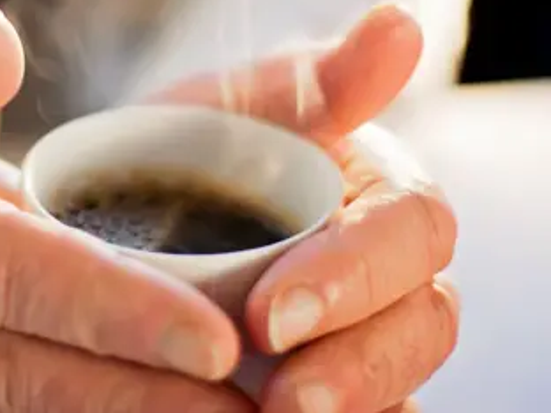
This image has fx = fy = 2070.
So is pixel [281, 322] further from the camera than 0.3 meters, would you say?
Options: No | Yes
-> Yes
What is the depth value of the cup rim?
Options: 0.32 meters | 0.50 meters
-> 0.50 meters
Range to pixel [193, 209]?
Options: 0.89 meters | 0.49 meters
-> 0.49 meters
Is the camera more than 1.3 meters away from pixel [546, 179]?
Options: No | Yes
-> No
